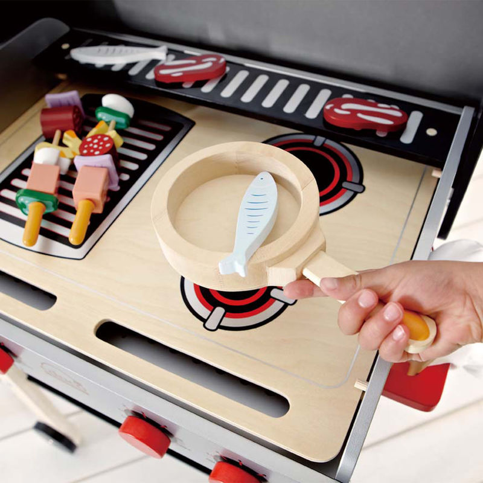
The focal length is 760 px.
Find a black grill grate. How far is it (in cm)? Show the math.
Location: (276, 99)
Edge pixels: (41, 54), (451, 135)
Span in the image = √((451 − 41)² + (135 − 54)²) = 418 px
Real span ≈ 35.4 cm
Distance from the camera = focal length × real span / span in the image = 760 × 35.4 / 418 = 64.4 cm
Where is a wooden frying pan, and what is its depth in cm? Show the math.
Location: (214, 224)
Edge pixels: (163, 178), (433, 320)
Span in the image = √((433 − 163)² + (320 − 178)²) = 305 px
Real span ≈ 20.4 cm
Distance from the camera = focal length × real span / span in the image = 760 × 20.4 / 305 = 50.8 cm
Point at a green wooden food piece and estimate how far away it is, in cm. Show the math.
Location: (34, 197)
Edge pixels: (15, 198), (58, 203)
Span in the image = √((58 − 15)² + (203 − 198)²) = 43 px
Real span ≈ 3.4 cm
Distance from the camera = focal length × real span / span in the image = 760 × 3.4 / 43 = 60.1 cm
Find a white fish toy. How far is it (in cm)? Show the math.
Location: (253, 223)
Edge pixels: (233, 272), (271, 175)
Span in the image = √((271 − 233)² + (272 − 175)²) = 104 px
Real span ≈ 6.7 cm
Distance from the camera = focal length × real span / span in the image = 760 × 6.7 / 104 = 49.0 cm
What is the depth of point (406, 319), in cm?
48.8
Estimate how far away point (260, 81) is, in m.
0.659
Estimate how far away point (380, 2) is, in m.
0.617
